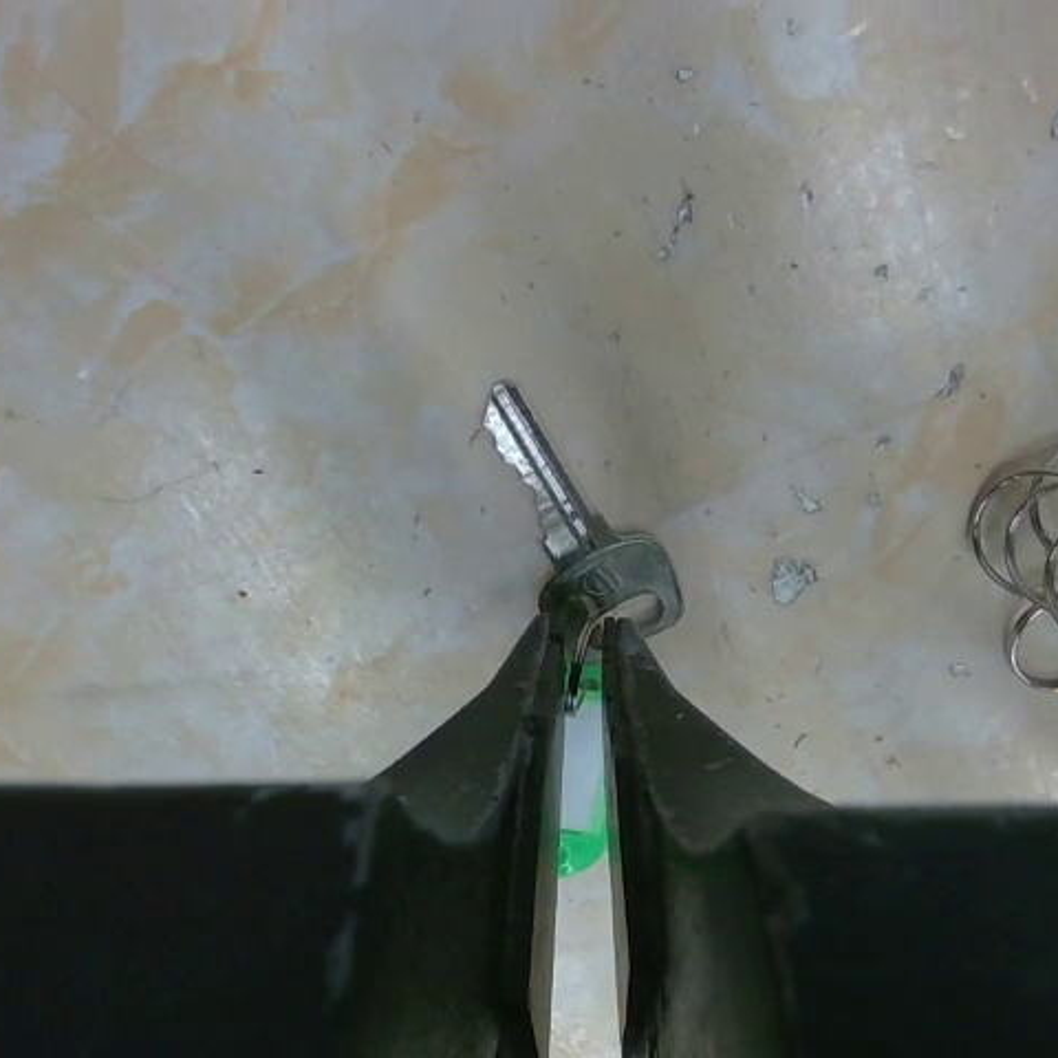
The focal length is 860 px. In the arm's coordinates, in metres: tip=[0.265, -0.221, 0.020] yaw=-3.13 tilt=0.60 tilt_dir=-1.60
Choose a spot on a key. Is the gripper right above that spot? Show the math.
Key: pixel (536, 474)
Where the gripper would land: (585, 632)
Error right in the image ≈ -0.009 m
Error up in the image ≈ 0.028 m
Image right, in the arm's axes = (cos(yaw), sin(yaw)) = (cos(-3.13), sin(-3.13)) = (-1.000, -0.012)
Image up, in the arm's axes = (-sin(yaw), cos(yaw)) = (0.012, -1.000)
Move = error right × image right + error up × image up = -0.009 × (-1.000, -0.012) + 0.028 × (0.012, -1.000) = (0.009, -0.028) m
Target = tip + move = (0.265, -0.221) + (0.009, -0.028) = (0.274, -0.249) m
Length of the move = √(0.009² + (-0.028)²) = 0.029 m
Lined up (within 0.02 m)? 0.029 ≥ 0.02, so no
